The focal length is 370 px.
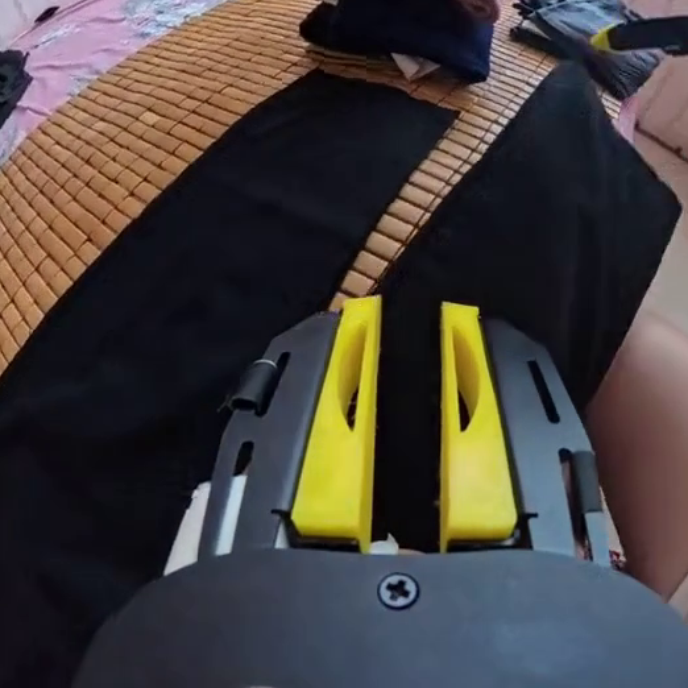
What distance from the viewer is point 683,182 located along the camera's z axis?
98.6 cm

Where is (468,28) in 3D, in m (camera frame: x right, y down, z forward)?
(0.144, -0.406, 0.348)

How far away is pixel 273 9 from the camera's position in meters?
0.537

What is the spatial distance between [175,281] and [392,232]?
0.686 feet

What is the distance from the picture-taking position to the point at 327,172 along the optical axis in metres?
0.362

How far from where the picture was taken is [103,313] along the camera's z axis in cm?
32.7

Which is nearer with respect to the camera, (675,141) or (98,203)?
(98,203)

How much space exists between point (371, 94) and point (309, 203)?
0.657ft

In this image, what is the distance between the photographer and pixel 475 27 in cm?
34.8

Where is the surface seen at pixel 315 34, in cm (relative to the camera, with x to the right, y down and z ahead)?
(-6.2, -43.7, 42.0)

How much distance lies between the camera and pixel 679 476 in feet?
0.669

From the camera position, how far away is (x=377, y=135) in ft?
1.242

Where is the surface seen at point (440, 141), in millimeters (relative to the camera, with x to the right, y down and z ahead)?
(106, -233, 376)

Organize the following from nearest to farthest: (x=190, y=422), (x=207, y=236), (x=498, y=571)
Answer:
1. (x=498, y=571)
2. (x=190, y=422)
3. (x=207, y=236)

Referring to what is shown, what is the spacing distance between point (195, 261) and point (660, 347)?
44.0 cm

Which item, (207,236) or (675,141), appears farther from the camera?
(675,141)

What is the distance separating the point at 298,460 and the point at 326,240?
0.283 meters

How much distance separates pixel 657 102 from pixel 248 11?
1.542m

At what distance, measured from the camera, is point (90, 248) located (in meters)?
0.359

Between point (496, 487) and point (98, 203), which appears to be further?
point (98, 203)

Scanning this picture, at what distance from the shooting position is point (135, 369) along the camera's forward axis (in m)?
0.303

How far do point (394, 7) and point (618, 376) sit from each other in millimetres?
506

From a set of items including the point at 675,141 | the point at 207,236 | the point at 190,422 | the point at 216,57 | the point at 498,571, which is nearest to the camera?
the point at 498,571
